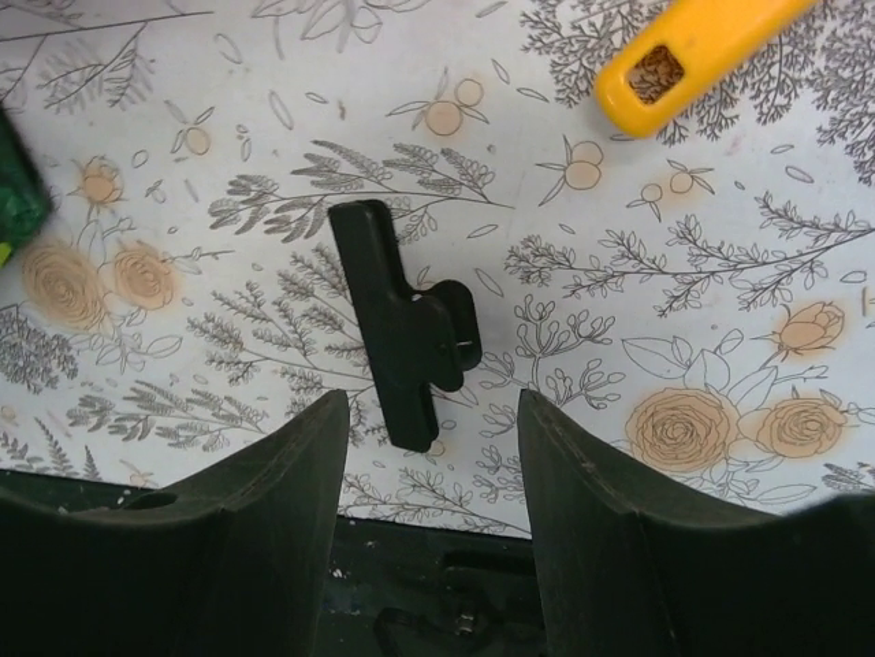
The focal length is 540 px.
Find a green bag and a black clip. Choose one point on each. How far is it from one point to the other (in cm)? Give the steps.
Green bag: at (25, 204), depth ~ 19.9 cm
Black clip: at (420, 334), depth ~ 18.7 cm
Difference in the image plane ~ 15.6 cm
Depth difference = 19.9 - 18.7 = 1.2 cm
Distance = sqrt(difference in the image plane**2 + depth difference**2) = sqrt(15.6**2 + 1.2**2) = 15.6 cm
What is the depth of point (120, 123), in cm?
19.2
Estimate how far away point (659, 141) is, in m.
0.163
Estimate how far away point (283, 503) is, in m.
0.088
